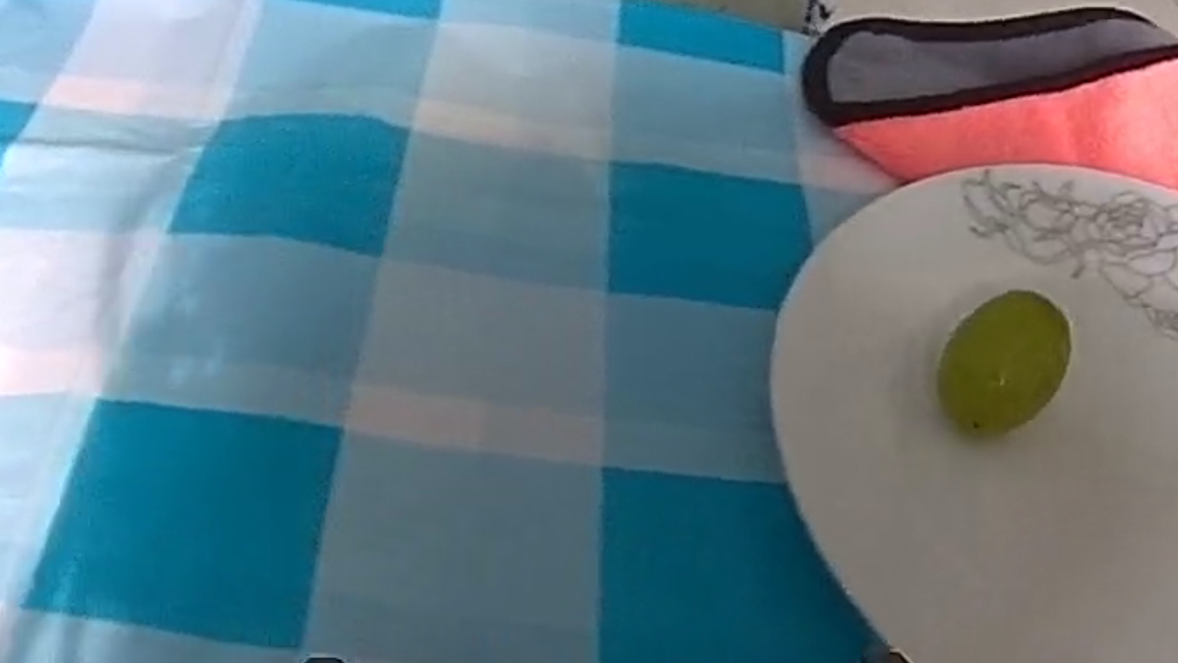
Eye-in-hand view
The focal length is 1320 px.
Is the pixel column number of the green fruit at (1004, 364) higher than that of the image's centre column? Yes
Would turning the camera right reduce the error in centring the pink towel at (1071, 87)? Yes
